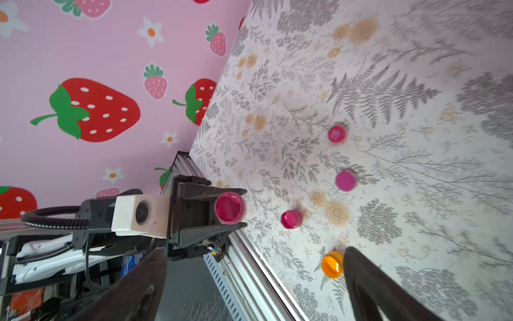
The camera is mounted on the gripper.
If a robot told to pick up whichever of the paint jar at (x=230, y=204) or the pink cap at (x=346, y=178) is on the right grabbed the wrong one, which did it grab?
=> the paint jar
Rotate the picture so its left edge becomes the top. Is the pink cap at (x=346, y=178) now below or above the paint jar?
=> below
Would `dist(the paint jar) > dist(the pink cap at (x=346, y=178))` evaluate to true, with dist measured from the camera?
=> no
